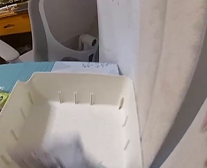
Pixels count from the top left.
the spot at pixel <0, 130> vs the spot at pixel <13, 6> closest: the spot at pixel <0, 130>
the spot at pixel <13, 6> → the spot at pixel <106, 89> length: 47.9 inches
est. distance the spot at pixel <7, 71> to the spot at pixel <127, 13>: 17.1 inches
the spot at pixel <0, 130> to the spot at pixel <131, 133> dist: 9.4 inches
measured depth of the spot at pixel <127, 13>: 17.1 inches
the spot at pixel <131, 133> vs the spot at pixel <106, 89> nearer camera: the spot at pixel <131, 133>
